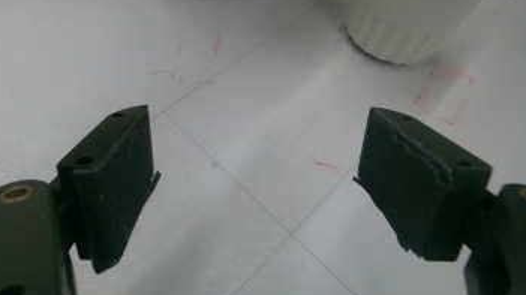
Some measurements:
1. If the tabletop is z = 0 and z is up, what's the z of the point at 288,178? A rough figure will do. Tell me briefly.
Its height is 0 centimetres.
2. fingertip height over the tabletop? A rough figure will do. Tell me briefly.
The tips are 5 centimetres up.
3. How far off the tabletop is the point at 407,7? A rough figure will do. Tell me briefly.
Its height is 4 centimetres.
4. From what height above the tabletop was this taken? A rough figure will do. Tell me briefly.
The camera is at 14 centimetres.
